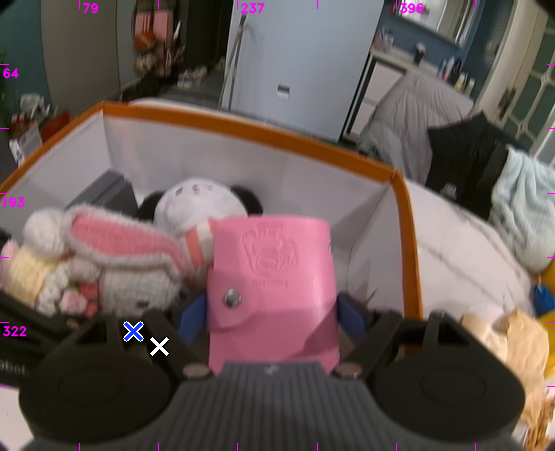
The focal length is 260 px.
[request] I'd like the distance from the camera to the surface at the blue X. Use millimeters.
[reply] approximately 78 mm
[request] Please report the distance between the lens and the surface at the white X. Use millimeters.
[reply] approximately 66 mm
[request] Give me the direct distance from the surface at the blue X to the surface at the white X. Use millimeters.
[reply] approximately 21 mm
